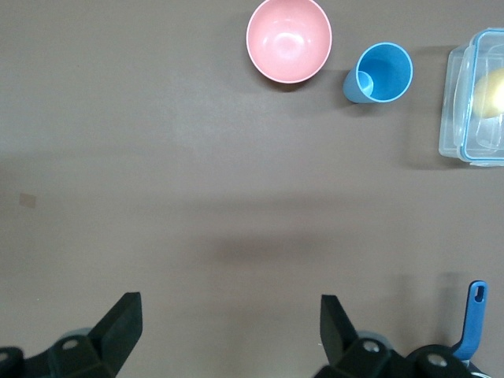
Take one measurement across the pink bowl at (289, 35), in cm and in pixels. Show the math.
Real size ≈ 13.4 cm
Edge pixels: (246, 41), (331, 41)
Size in pixels = 331 - 246 = 85 px
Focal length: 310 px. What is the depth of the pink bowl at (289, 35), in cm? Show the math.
Distance = focal length * real size / size in pixels = 310 * 13.4 / 85 = 48.9 cm
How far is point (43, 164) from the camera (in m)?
0.548
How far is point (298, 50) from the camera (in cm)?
51.6
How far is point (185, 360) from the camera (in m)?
0.607
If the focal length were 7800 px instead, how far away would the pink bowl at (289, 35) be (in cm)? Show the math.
Distance = focal length * real size / size in pixels = 7800 * 13.4 / 85 = 1229.6 cm
